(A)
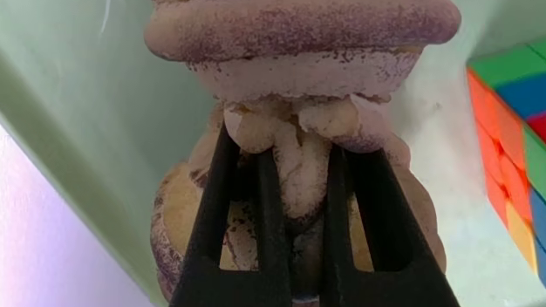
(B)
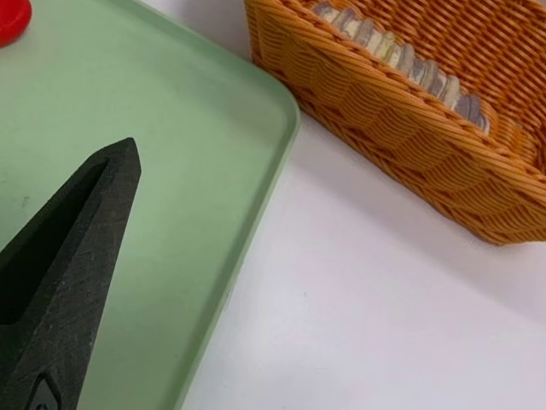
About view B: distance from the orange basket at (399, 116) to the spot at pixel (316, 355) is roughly 0.141m
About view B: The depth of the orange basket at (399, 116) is 0.317m.
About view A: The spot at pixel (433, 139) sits 0.185m from the camera.
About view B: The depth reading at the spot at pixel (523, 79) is 0.430m.
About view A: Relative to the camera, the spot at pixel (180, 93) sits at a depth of 0.170m.
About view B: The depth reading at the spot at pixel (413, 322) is 0.323m.
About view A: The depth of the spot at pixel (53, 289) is 0.211m.
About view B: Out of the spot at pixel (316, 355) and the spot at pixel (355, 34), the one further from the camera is the spot at pixel (355, 34).
